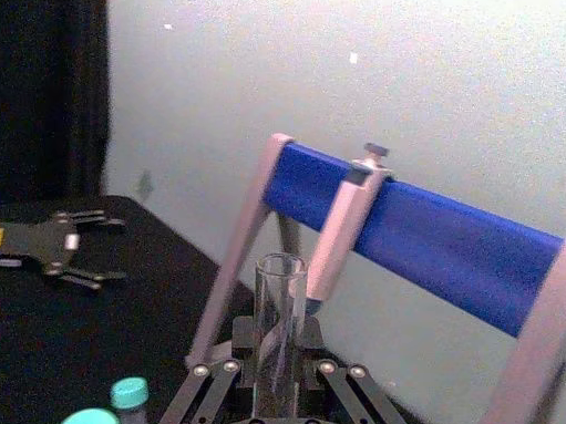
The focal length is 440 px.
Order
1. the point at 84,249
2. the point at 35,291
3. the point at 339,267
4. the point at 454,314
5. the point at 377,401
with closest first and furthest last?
1. the point at 377,401
2. the point at 339,267
3. the point at 454,314
4. the point at 35,291
5. the point at 84,249

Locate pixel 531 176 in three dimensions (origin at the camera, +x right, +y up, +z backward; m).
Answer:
(0.214, 0.031, -0.387)

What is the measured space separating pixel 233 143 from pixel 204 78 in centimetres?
13.1

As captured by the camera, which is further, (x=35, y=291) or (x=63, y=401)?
(x=35, y=291)

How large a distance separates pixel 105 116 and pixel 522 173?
903 millimetres

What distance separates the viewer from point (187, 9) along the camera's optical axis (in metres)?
0.719

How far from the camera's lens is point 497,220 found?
30.5 cm

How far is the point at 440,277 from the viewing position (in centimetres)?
32.3

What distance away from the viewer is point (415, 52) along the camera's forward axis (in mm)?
446

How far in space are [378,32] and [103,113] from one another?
2.457 ft

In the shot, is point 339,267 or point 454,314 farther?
point 454,314

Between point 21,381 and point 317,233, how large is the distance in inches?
14.69

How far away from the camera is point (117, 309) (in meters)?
0.575

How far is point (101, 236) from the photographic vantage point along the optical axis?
76.8cm

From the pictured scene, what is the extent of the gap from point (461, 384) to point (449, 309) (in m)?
0.077

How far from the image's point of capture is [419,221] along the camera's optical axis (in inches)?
13.38

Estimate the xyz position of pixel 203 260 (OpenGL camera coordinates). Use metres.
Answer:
(-0.137, -0.083, -0.744)

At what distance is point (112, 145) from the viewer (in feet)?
3.319

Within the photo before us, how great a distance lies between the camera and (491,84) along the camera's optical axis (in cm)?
40.0

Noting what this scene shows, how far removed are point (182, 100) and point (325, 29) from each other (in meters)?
0.342

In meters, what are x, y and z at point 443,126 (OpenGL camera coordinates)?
(0.158, 0.085, -0.437)

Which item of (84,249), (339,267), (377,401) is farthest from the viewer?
(84,249)

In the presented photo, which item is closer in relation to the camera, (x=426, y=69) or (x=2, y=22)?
(x=426, y=69)
